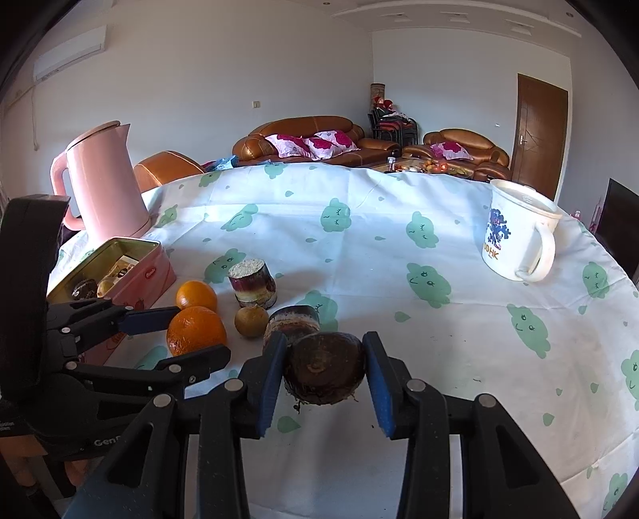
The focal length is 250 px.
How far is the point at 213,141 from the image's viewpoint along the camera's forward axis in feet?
7.118

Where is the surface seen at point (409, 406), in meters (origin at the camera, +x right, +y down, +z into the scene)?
(0.028, 0.043, 0.068)

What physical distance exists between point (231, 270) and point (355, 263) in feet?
0.412

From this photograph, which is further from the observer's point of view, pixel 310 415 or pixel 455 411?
pixel 310 415

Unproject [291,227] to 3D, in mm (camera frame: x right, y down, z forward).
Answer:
(-42, -65, 327)

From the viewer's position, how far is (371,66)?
3.199m

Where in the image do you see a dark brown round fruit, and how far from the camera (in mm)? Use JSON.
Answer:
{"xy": [326, 369], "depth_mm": 99}

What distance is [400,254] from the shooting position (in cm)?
26.8

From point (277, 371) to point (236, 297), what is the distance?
5.07 inches

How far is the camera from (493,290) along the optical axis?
0.212 metres

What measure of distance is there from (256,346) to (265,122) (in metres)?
3.066

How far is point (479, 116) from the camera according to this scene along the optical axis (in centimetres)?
259.0

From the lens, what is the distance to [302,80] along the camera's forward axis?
8.310ft

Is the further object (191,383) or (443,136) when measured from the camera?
(443,136)

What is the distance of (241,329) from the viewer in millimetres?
177

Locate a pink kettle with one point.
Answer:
[104, 184]

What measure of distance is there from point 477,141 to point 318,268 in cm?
372.5

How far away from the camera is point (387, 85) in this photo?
328.6 centimetres

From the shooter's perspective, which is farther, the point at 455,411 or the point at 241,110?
the point at 241,110
